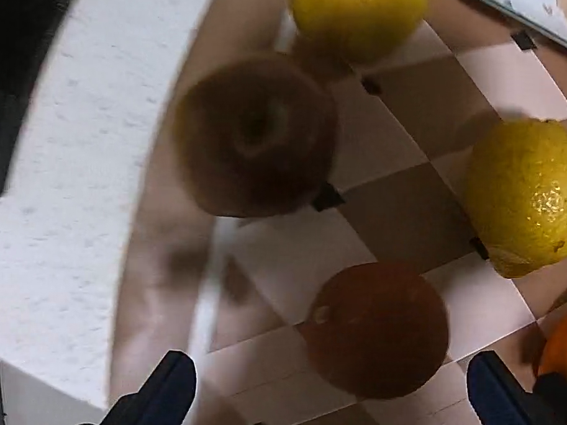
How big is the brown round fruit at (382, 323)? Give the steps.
Actual span ≈ 5.2 cm
Endpoints: (341, 389), (415, 271)
Span in the image = √((415 - 341)² + (389 - 271)²) = 139 px
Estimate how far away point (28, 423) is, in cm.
86.4
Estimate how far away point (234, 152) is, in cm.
11.2
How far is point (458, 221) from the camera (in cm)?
17.5
